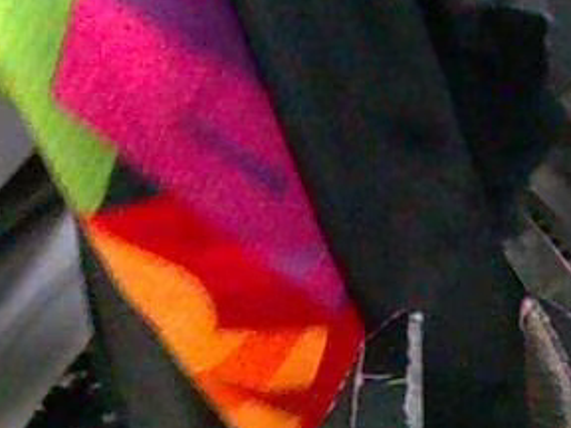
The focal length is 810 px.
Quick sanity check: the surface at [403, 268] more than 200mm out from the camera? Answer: No
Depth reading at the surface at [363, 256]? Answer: 126mm
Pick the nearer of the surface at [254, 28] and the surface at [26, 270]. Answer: The surface at [254, 28]
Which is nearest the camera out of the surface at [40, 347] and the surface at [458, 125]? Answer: The surface at [458, 125]
